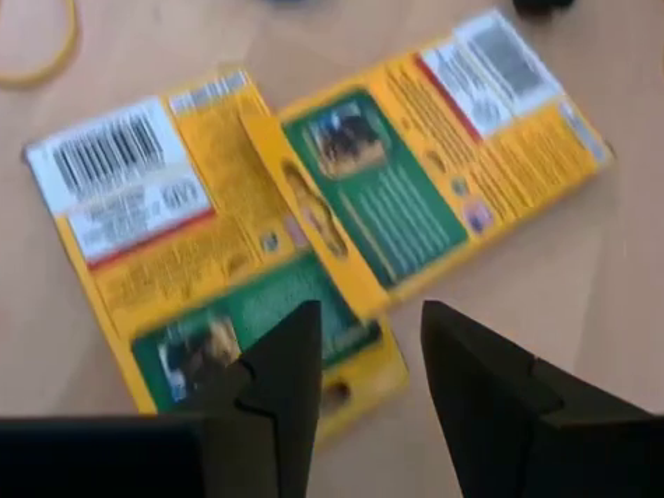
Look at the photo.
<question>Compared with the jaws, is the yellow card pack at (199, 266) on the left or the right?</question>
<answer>Left, no doubt.</answer>
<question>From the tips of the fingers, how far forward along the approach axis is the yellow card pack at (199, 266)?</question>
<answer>0.9in forward.</answer>
